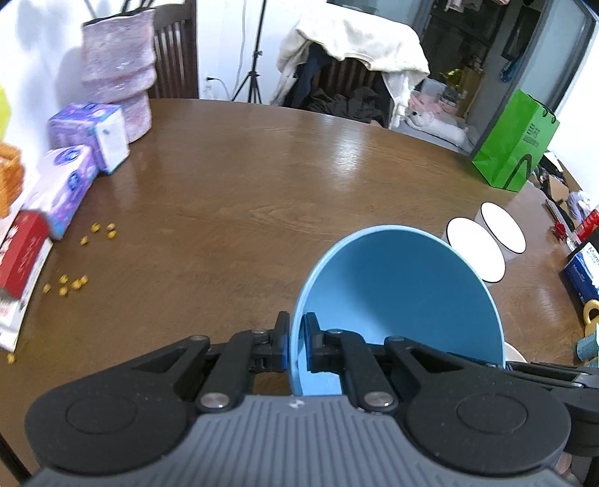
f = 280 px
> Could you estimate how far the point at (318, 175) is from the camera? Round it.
Looking through the camera, the point at (318, 175) is about 18 inches away.
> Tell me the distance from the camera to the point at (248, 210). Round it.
By my estimate, the point at (248, 210) is 15 inches from the camera.
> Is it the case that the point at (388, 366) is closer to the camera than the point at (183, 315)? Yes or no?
Yes.
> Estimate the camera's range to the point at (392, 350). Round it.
The camera sees the point at (392, 350) at a depth of 3 inches.
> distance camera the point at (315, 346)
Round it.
The camera is separated from the point at (315, 346) by 4 inches.
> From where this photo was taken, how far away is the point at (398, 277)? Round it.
Measured from the camera, the point at (398, 277) is 8 inches away.
